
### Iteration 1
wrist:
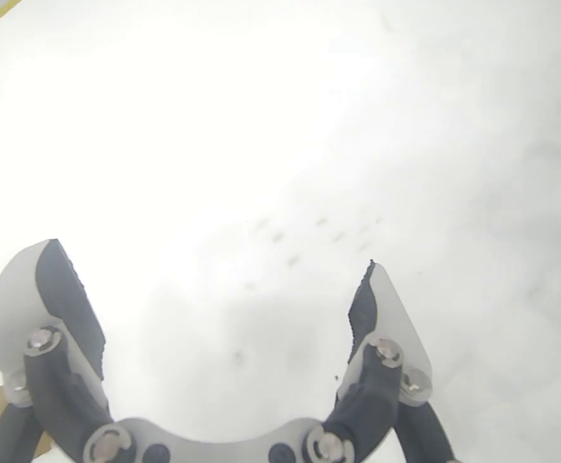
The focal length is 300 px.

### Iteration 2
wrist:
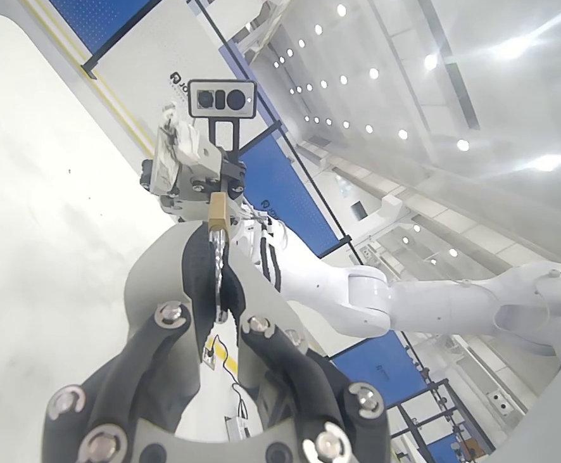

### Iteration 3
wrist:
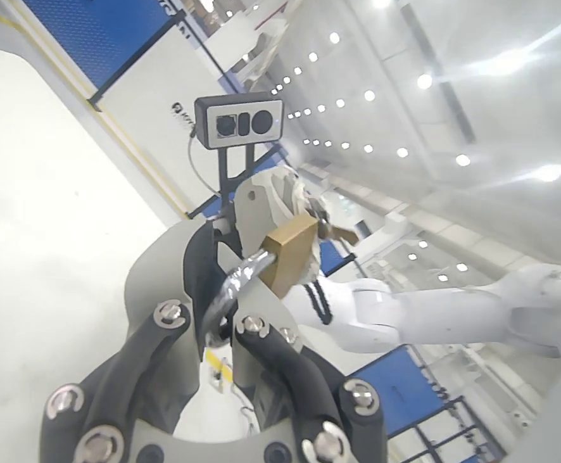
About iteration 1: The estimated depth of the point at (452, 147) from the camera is 20.1 in.
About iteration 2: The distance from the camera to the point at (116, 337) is 11.5 in.
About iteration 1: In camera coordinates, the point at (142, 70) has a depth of 21.5 in.
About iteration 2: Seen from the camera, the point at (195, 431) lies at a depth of 13.6 in.
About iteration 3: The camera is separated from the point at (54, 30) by 91.6 in.
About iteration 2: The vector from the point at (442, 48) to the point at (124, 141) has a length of 178.3 in.
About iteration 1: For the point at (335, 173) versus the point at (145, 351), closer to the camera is the point at (145, 351).
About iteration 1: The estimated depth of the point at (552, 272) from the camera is 17.6 in.
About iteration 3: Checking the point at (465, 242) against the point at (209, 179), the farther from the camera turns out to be the point at (465, 242).
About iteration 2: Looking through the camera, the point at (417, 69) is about 204.3 in away.
